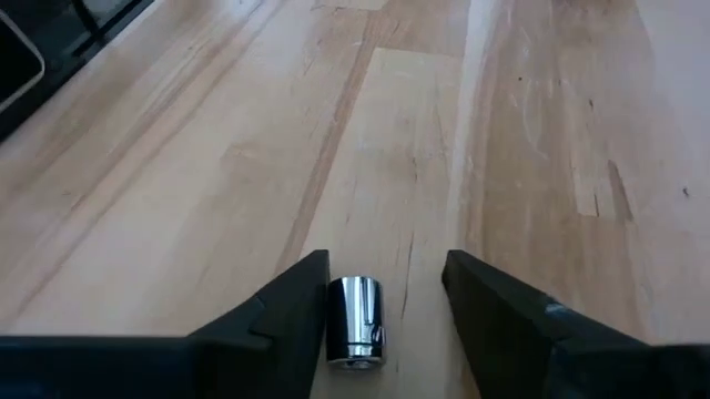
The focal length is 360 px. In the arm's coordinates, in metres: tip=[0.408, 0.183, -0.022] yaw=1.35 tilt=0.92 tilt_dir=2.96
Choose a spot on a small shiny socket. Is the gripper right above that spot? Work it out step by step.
Small shiny socket: at (355, 321)
Going straight down, the gripper lands at: (391, 262)
Error right in the image ~ -0.010 m
Error up in the image ~ -0.026 m
Image right, in the arm's axes = (cos(yaw), sin(yaw)) = (cos(1.35), sin(1.35)) = (0.219, 0.976)
Image up, in the arm's axes = (-sin(yaw), cos(yaw)) = (-0.976, 0.219)
Move = error right * image right + error up * image up = -0.010 * (0.219, 0.976) + (-0.026) * (-0.976, 0.219) = (0.023, -0.015) m
New position = tip + move = (0.408, 0.183) + (0.023, -0.015) = (0.431, 0.168) m
Distance to move = sqrt(0.023**2 + (-0.015)**2) = 0.027 m
Lined up (within 0.02 m)? 0.027 >= 0.02, so no
